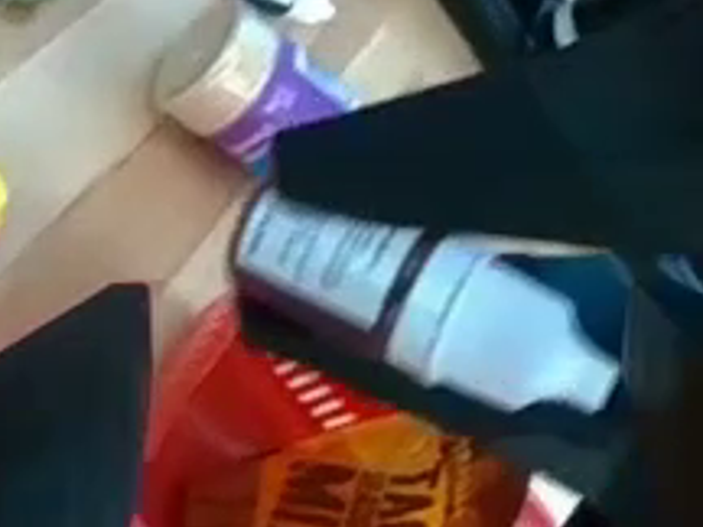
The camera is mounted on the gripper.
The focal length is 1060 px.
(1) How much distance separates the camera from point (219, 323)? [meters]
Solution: 0.310 m
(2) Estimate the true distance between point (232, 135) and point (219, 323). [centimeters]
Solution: 8.3 cm
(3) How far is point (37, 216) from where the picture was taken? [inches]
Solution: 13.0 in
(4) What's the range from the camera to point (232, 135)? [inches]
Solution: 14.4 in
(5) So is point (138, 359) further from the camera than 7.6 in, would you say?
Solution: No
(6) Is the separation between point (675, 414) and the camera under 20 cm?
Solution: Yes
